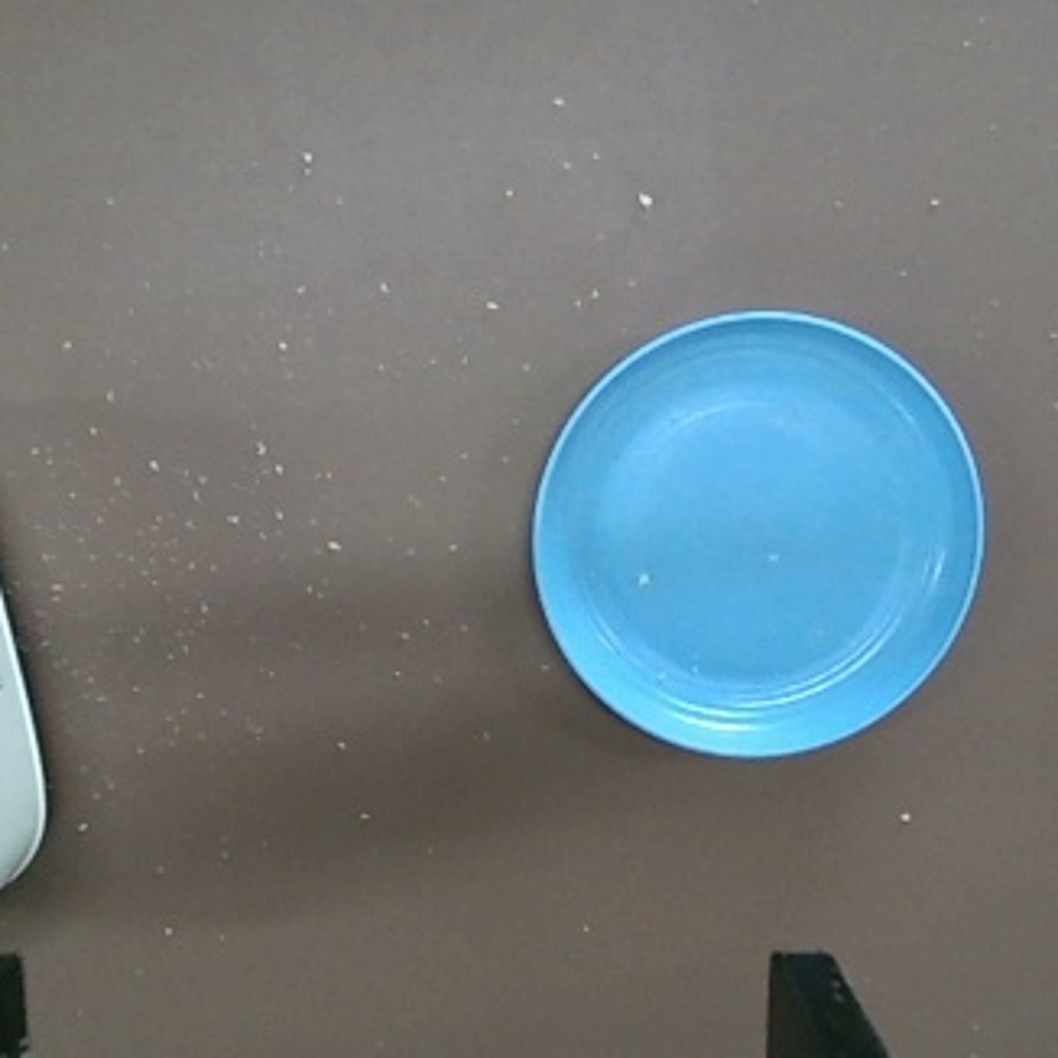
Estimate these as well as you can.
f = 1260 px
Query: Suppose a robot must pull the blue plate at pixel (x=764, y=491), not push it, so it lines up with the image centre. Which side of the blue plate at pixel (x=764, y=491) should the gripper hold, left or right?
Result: left
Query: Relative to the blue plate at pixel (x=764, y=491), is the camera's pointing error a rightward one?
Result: no
